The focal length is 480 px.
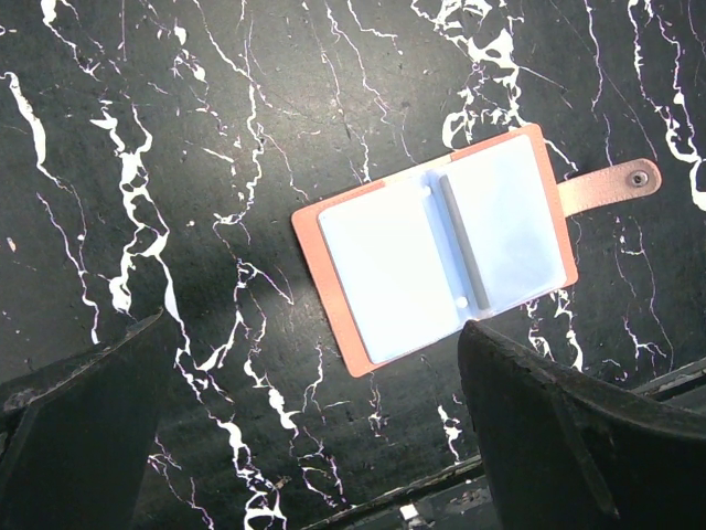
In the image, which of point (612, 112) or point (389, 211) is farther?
point (612, 112)

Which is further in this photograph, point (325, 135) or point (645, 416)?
point (325, 135)

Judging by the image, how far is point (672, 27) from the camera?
0.304 m

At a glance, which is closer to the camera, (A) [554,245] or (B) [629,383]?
(A) [554,245]

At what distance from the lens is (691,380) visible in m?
0.345

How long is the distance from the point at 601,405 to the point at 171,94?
0.250 metres

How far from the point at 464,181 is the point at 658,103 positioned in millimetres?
141

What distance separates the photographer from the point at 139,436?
11.7 cm

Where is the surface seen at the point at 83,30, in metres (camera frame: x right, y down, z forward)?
(-0.142, -0.124, 0.241)

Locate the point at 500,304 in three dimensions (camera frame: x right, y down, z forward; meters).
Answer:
(0.088, 0.024, 0.293)

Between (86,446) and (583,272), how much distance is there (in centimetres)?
30.3

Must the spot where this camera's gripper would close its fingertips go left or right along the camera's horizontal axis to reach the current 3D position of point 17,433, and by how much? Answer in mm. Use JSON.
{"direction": "left", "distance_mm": 39}

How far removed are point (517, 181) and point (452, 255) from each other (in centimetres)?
5.7

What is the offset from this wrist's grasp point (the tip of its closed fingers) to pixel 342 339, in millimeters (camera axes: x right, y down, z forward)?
(6, 25, 132)

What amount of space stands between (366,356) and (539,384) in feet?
0.627

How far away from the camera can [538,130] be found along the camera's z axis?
293 mm

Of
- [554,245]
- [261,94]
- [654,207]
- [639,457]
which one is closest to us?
[639,457]

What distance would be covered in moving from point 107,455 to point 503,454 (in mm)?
90

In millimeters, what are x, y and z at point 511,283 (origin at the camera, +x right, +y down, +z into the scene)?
(94, 11, 292)

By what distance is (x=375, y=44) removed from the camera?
0.271m

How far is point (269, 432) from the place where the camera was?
291 mm

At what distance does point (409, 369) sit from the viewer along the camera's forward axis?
0.303 m

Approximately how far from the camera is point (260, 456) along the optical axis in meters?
0.292

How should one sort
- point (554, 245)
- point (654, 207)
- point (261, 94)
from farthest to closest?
point (654, 207)
point (554, 245)
point (261, 94)

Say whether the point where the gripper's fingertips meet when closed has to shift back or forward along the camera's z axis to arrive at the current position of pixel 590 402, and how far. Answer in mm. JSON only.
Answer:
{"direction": "back", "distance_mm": 64}

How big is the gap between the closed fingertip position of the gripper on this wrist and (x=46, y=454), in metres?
0.083

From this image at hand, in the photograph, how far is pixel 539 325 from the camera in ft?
1.035
